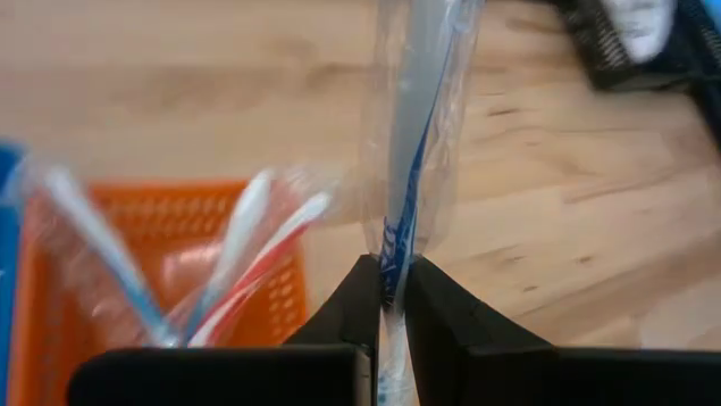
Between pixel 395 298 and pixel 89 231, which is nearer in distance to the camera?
pixel 395 298

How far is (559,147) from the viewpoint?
378mm

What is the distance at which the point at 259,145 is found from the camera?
0.857 feet

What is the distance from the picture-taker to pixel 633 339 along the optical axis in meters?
0.335

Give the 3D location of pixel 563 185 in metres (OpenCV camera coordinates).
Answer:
(0.202, -0.017, 0.363)

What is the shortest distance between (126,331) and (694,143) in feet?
2.133

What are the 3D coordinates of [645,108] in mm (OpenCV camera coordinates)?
(364, -120, 463)

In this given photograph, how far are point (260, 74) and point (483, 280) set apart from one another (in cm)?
23.7

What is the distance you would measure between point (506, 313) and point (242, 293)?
20.9 centimetres

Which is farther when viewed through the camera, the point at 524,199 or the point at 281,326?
the point at 524,199

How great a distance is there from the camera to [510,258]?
1.024 ft

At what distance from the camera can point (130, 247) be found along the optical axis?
19.4 centimetres

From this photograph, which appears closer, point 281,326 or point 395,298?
point 395,298

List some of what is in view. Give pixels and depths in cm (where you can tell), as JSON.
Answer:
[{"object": "blue-striped handle", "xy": [391, 262], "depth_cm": 9.8}, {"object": "clear wrapper", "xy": [411, 134]}]

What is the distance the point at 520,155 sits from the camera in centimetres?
35.4

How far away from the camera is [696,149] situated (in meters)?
0.479

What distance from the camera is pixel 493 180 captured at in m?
0.331

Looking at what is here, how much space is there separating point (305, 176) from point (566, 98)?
12.59 inches
